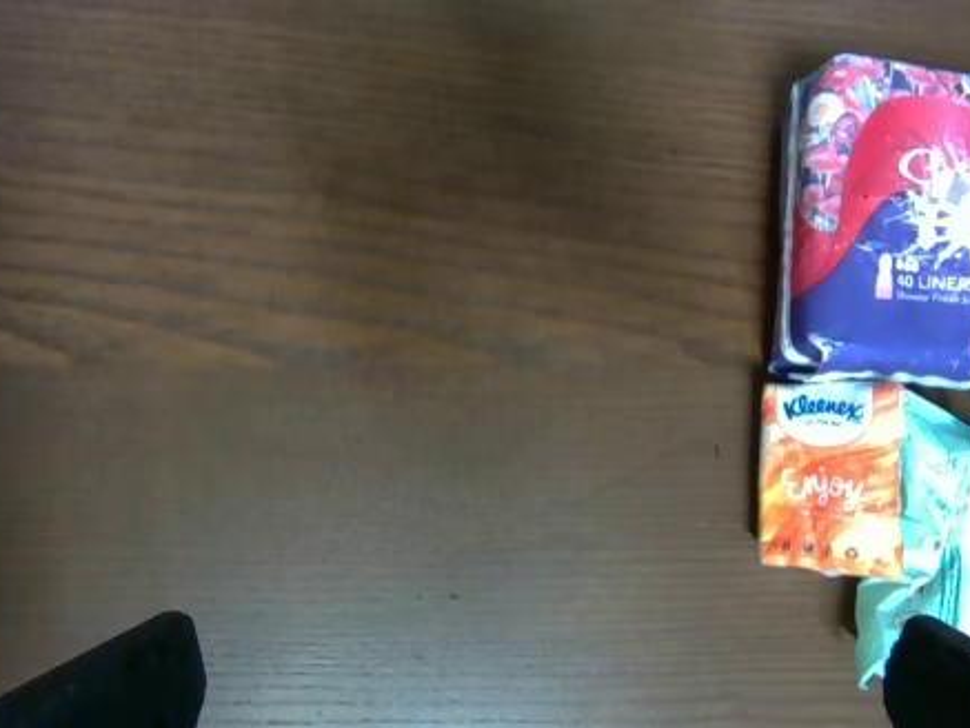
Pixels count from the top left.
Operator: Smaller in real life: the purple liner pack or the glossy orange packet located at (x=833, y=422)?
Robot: The glossy orange packet
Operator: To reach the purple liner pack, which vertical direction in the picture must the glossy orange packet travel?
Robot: Up
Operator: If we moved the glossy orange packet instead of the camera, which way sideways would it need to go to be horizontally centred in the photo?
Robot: Left
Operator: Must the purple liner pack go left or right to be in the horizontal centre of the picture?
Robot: Left
